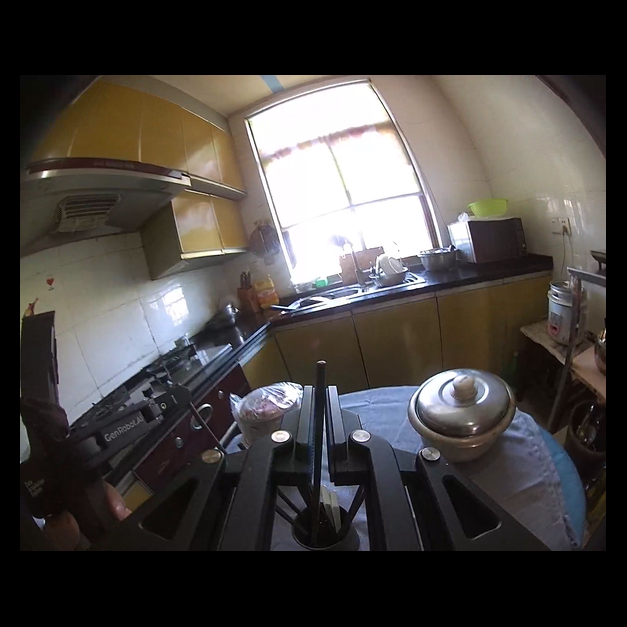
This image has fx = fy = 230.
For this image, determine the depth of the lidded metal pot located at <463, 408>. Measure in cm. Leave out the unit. 30.9
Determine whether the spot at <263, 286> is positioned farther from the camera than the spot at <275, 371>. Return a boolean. true
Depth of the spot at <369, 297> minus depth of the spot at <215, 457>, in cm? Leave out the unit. 97.5
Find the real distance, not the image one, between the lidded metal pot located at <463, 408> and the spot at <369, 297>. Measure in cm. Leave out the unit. 79.1
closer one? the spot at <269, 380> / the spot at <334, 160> spot at <269, 380>
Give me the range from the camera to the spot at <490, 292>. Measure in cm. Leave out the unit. 87.1
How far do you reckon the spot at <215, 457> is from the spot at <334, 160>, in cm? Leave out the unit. 184.9
